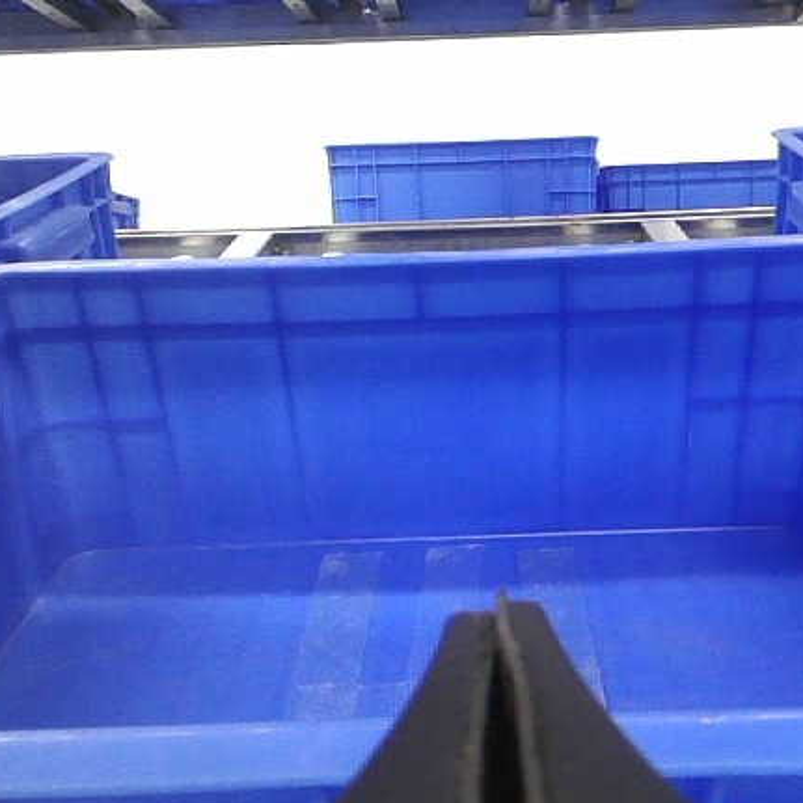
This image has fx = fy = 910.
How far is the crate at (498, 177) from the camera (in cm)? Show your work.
Actual span ≈ 33.6 cm
Edges: (333, 184), (595, 175)
Span in the image = √((595 - 333)² + (184 - 175)²) = 262 px
Depth = focal length × actual span / span in the image = 910 × 33.6 / 262 = 116.7 cm
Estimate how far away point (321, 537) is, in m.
0.48
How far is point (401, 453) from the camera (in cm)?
46.0
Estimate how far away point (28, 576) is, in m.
0.45
